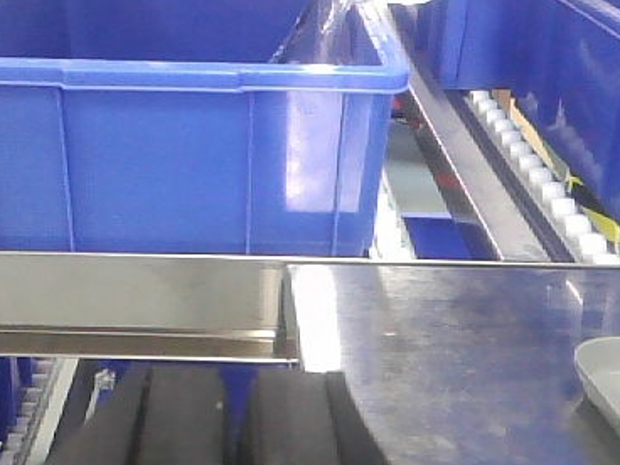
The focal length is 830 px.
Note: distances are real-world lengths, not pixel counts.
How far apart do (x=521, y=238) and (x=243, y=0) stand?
0.475 m

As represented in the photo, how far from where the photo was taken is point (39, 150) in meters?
0.587

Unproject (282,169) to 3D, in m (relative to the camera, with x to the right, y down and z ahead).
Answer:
(-0.021, -0.047, 0.616)

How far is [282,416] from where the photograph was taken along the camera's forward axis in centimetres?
10.3

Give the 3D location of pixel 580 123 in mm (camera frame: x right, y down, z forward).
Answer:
(265, -108, 865)

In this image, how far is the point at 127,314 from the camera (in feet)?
2.122

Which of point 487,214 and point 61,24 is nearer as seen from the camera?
point 487,214

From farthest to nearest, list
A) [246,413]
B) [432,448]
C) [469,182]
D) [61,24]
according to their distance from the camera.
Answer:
[61,24] > [469,182] > [432,448] > [246,413]

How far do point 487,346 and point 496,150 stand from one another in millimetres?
526

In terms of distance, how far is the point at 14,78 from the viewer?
1.798ft

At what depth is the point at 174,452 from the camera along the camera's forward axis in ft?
0.317

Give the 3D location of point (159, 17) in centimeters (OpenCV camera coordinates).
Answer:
(-18.0, -25.7, 97.9)

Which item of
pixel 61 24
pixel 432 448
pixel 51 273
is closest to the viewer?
pixel 432 448

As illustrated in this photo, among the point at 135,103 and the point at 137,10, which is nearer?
the point at 135,103

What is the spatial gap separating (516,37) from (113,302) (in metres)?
0.666

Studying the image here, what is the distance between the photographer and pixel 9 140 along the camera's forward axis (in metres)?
0.581

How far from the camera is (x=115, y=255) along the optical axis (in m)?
0.623

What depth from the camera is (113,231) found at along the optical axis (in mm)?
632

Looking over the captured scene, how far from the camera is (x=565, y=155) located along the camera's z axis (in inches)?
35.66

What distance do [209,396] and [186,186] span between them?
512mm

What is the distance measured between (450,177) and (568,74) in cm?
17.8

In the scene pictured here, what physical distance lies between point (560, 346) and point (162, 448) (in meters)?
0.437
